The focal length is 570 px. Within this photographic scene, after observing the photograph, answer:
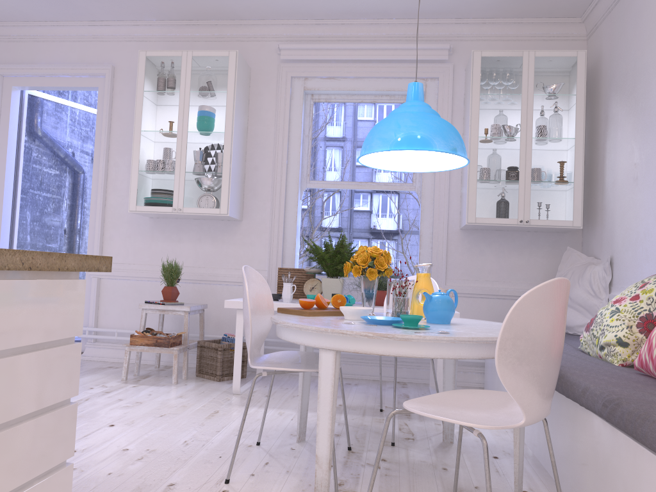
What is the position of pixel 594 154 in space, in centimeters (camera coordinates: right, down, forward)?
(200, -68, 425)

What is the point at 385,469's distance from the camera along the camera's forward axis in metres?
2.43

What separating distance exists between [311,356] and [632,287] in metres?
1.56

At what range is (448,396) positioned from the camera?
6.12ft

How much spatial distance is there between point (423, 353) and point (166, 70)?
138 inches

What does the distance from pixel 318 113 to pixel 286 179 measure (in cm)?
65

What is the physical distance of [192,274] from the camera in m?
4.79

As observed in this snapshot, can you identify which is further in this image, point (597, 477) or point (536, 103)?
point (536, 103)

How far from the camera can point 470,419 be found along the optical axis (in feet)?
5.20

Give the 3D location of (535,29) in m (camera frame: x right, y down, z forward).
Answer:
(1.67, -1.74, 4.57)

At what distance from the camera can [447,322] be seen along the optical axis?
2.46 m

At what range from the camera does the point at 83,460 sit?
7.74ft

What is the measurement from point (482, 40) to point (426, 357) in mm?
3508

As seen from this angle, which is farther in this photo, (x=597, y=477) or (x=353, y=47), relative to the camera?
(x=353, y=47)

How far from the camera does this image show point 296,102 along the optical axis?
15.8 ft

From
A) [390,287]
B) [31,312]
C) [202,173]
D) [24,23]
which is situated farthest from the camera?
[24,23]

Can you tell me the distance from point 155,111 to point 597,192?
3429mm

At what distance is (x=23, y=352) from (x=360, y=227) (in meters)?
6.85

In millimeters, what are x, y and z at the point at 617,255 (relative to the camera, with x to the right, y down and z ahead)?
(1905, 61, 3742)

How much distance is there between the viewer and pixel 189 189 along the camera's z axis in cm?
444

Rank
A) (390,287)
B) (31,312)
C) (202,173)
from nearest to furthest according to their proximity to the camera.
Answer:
(31,312), (390,287), (202,173)

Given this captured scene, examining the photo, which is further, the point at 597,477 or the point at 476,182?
the point at 476,182

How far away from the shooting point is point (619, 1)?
3878 millimetres
